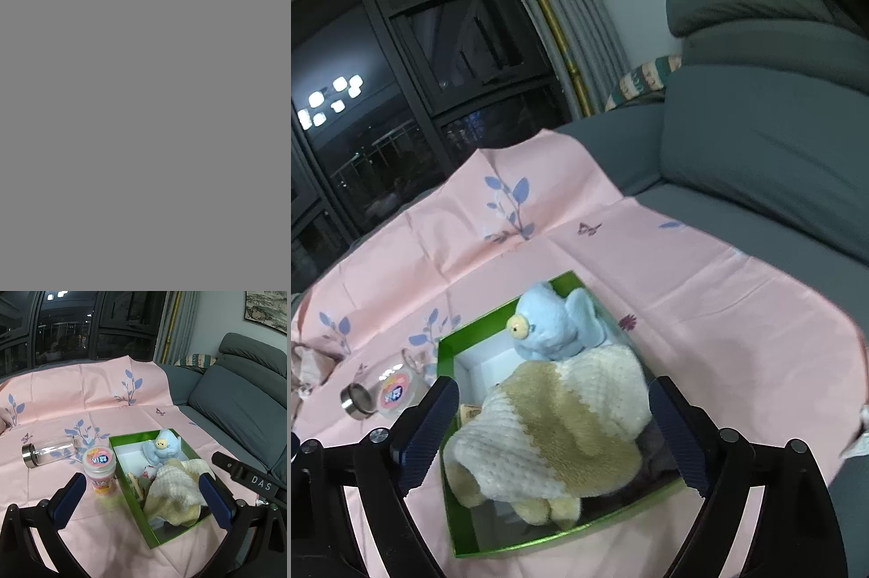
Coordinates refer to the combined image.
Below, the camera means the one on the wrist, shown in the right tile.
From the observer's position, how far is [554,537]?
12.8 centimetres

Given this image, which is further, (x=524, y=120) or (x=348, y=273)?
(x=524, y=120)

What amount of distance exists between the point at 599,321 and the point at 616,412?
140 millimetres

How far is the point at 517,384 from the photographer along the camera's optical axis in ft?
0.634

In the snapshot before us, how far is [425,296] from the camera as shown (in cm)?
58.6

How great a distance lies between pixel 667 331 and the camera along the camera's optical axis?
1.055ft

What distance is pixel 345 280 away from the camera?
0.510 metres

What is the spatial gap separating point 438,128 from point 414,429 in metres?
1.287

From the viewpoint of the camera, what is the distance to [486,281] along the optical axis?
0.526m

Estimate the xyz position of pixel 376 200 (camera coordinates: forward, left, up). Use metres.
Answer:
(0.979, 0.938, 0.440)

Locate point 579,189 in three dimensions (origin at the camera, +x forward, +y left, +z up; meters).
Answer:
(0.634, -0.002, 0.242)

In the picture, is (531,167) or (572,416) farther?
(531,167)

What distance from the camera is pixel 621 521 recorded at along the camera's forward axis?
16.4 cm

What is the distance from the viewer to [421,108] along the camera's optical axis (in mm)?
850

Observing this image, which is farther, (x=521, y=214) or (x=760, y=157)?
(x=521, y=214)

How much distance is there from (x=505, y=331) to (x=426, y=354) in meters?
0.192

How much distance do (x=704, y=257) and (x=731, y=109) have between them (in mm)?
367
